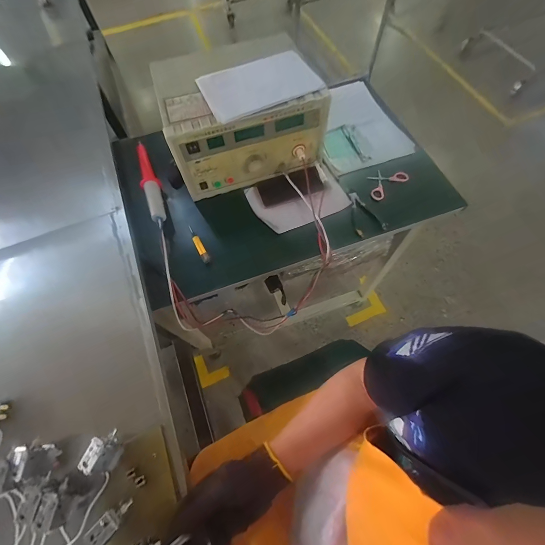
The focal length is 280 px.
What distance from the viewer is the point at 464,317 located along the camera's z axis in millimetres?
1400

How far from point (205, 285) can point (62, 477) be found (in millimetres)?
505

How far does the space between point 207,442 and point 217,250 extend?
2.193 feet

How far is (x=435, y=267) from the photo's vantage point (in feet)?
4.881

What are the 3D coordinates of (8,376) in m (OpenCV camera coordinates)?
(-0.446, 0.176, 0.480)

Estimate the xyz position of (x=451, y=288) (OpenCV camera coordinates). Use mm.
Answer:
(911, 80, 1444)

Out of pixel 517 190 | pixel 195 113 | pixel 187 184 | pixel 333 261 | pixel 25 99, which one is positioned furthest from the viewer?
pixel 25 99

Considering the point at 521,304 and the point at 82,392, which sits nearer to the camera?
the point at 82,392

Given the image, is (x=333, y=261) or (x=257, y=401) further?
(x=257, y=401)

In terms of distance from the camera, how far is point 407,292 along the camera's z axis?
4.513ft

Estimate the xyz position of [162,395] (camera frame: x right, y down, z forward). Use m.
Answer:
(-0.178, 0.198, 0.458)

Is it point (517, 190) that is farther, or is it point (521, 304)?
point (521, 304)

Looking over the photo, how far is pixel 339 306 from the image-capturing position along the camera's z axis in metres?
1.294

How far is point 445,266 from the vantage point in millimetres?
1473

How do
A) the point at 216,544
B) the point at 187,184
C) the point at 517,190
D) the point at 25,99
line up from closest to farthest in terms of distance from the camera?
the point at 216,544
the point at 187,184
the point at 517,190
the point at 25,99

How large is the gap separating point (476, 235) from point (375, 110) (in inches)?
40.43

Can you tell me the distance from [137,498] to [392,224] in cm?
66.8

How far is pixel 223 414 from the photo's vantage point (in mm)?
1143

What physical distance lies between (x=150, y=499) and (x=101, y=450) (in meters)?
0.098

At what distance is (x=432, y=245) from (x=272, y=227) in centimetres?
132.4

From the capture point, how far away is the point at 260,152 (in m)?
0.614

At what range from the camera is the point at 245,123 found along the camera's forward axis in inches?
21.18

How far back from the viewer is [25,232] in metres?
1.849
